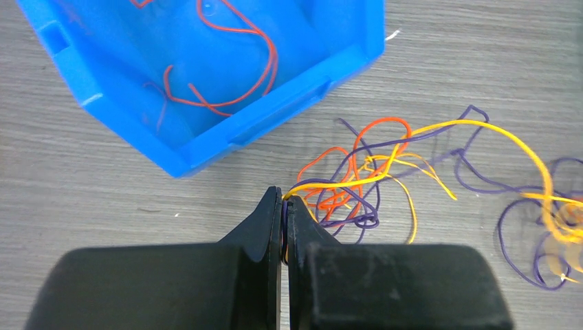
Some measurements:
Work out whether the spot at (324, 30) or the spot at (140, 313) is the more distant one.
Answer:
The spot at (324, 30).
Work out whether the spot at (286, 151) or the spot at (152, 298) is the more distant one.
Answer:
The spot at (286, 151).
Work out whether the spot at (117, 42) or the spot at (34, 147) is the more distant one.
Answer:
The spot at (34, 147).
